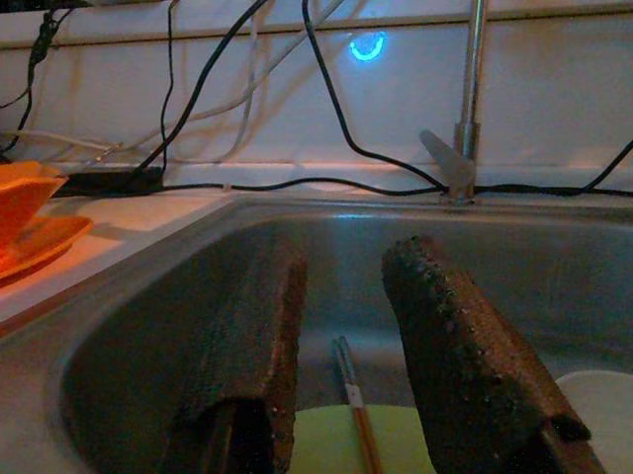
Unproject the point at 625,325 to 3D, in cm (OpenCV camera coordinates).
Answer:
(29.7, 9.0, 38.4)

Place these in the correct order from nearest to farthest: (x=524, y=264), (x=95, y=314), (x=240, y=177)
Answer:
(x=95, y=314) → (x=524, y=264) → (x=240, y=177)

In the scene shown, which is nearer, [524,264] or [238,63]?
[524,264]

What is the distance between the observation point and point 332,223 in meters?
0.442

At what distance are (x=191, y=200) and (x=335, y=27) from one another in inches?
10.62

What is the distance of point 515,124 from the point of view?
1.551ft

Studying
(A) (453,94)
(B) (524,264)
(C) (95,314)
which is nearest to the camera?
(C) (95,314)

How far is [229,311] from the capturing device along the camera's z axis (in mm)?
69

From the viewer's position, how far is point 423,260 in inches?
3.37

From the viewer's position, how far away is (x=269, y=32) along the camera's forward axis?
478 mm

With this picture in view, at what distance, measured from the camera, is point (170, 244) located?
0.337 metres

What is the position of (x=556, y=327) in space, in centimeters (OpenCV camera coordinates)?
(25.1, 10.0, 41.8)

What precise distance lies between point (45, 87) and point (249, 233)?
41.3 centimetres

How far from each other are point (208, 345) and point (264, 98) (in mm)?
490

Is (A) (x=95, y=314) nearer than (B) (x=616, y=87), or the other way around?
(A) (x=95, y=314)

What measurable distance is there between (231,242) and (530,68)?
0.385m

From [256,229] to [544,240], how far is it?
0.295 metres

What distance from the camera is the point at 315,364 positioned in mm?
440

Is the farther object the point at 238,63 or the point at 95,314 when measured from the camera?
the point at 238,63

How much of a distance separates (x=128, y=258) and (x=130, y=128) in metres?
0.322

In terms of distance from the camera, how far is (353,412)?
36.9 centimetres

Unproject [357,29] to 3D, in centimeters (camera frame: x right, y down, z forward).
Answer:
(4.7, -24.0, 47.0)

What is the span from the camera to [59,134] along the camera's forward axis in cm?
58.7
